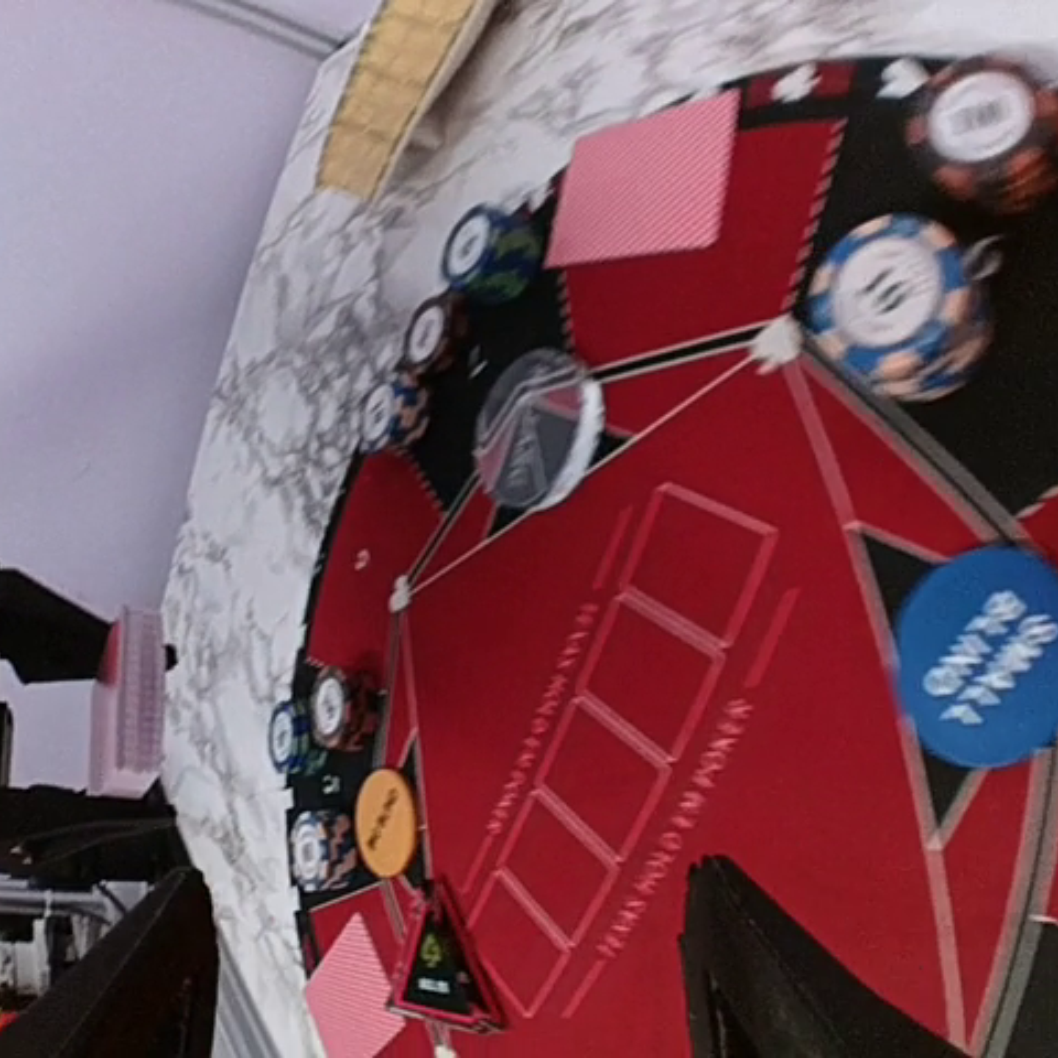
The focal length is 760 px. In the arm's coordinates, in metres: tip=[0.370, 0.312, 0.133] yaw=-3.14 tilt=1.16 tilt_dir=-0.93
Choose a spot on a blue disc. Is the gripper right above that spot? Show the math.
Blue disc: pixel (992, 629)
Where the gripper would land: (840, 833)
Gap right in the image ≈ 0.047 m
Gap up in the image ≈ 0.041 m
Image right, in the arm's axes = (cos(yaw), sin(yaw)) = (cos(-3.14), sin(-3.14)) = (-1.000, -0.002)
Image up, in the arm's axes = (-sin(yaw), cos(yaw)) = (0.002, -1.000)
Move = gap right × image right + gap up × image up = 0.047 × (-1.000, -0.002) + 0.041 × (0.002, -1.000) = (-0.047, -0.041) m
Target = tip + move = (0.370, 0.312) + (-0.047, -0.041) = (0.323, 0.271) m
Length of the move = √((-0.047)² + (-0.041)²) = 0.062 m
Lined up (within 0.02 m)? 0.062 ≥ 0.02, so no
